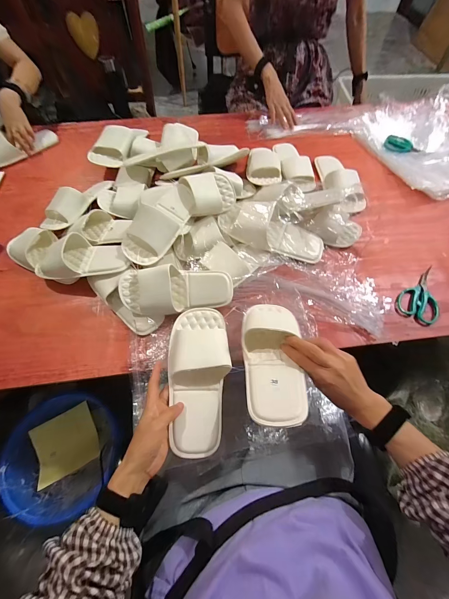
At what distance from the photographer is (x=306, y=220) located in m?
0.628

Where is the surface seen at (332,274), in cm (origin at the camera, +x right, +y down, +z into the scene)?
(25.8, -5.9, 61.2)

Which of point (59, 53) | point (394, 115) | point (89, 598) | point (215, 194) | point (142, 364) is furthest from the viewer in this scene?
point (59, 53)

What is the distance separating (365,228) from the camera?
637 mm

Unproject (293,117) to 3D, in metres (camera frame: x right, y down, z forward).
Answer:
(0.232, -0.615, 0.864)

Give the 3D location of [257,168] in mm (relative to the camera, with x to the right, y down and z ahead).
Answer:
(94, -374, 730)

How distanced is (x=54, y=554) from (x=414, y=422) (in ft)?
2.606

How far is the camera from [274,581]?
0.277 metres

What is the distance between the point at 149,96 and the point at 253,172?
0.755 meters

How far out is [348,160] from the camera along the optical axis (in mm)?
827

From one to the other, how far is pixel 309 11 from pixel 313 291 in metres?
0.965

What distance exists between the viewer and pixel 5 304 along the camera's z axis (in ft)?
1.871

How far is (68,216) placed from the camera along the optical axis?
0.633 m

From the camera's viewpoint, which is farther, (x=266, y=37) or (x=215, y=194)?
(x=266, y=37)

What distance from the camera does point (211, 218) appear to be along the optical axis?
25.41 inches

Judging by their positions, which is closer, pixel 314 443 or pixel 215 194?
pixel 314 443

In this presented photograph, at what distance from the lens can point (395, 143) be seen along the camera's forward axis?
2.721 ft

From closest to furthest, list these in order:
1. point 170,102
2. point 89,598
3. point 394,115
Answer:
point 89,598 → point 394,115 → point 170,102

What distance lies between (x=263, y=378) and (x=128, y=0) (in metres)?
1.301

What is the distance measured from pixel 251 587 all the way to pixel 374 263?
641mm

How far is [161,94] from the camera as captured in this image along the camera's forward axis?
78.20 inches

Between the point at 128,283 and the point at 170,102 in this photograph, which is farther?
the point at 170,102

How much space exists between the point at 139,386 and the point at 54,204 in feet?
1.616
